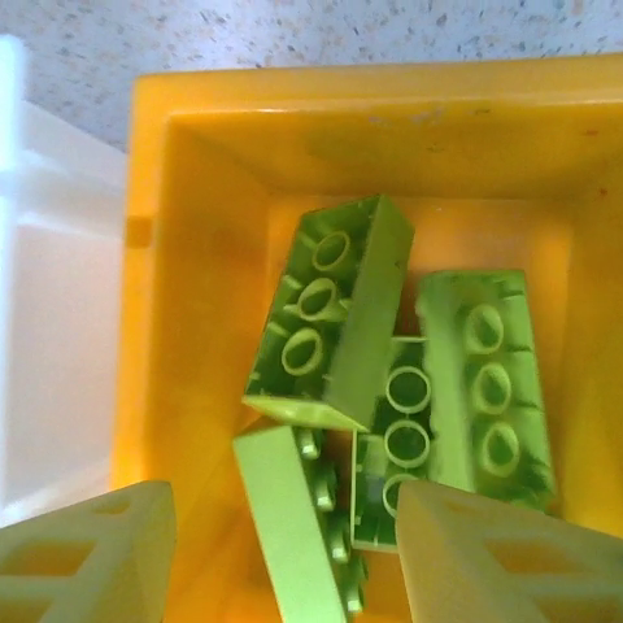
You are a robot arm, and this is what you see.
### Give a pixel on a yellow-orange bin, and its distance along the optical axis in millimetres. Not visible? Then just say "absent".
(184, 130), 112 millimetres

